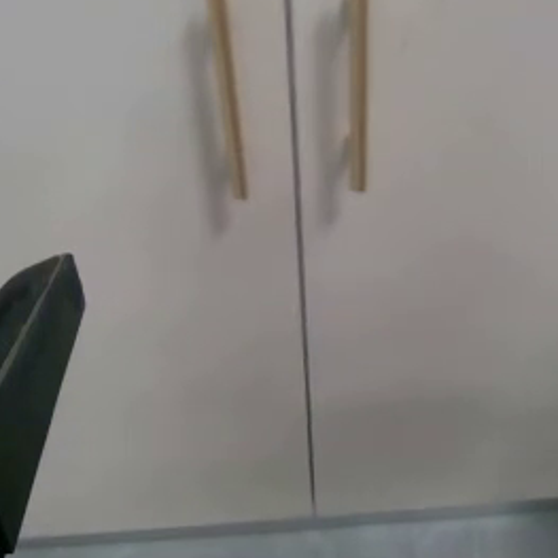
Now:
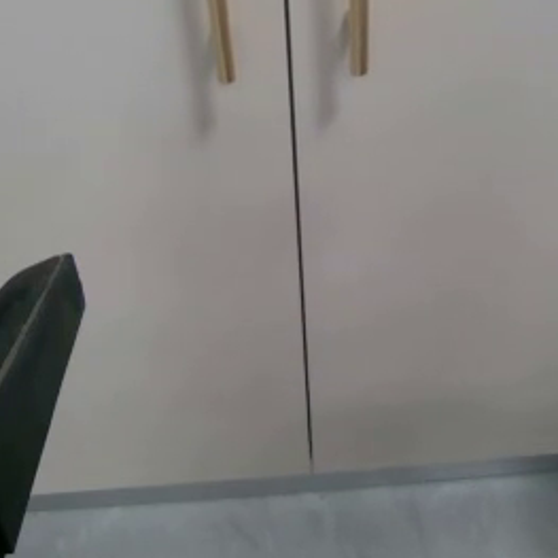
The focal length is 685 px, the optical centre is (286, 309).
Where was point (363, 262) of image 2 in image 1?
[362, 335]
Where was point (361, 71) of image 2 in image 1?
[360, 183]
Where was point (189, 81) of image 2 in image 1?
[206, 188]
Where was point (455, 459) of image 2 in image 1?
[447, 503]
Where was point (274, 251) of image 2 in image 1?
[280, 327]
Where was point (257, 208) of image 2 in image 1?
[265, 292]
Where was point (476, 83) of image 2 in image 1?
[464, 188]
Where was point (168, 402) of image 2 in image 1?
[181, 454]
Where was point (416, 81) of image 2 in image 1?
[410, 186]
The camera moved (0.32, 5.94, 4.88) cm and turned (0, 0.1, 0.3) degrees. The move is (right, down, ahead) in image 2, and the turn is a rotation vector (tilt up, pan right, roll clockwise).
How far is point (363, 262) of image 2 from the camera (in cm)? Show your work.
Match in image 1: (362, 335)
Lens distortion: small
Without the rotation = (362, 335) rotated by (0, -0.1, -0.3) degrees = (361, 335)
Shift in y = 335 - 262 = 73 px
Pixels from centre = 335 - 309 = 26 px
Depth = (focal length * move down - pixels from centre * move ahead) / shift = (685 * 5.94 - 26 * 4.88) / 73 = (4068.9 - 126.88) / 73 = 3942.02 / 73 = 54.0 cm
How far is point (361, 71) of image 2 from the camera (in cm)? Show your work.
Match in image 1: (360, 183)
Lens distortion: small
Without the rotation = (360, 183) rotated by (0, -0.1, -0.3) degrees = (358, 183)
Shift in y = 183 - 71 = 112 px
Pixels from centre = 183 - 309 = -126 px
Depth = (focal length * move down - pixels from centre * move ahead) / shift = (685 * 5.94 - (-126) * 4.88) / 112 = (4068.9 - (-614.88)) / 112 = 4683.78 / 112 = 41.8 cm
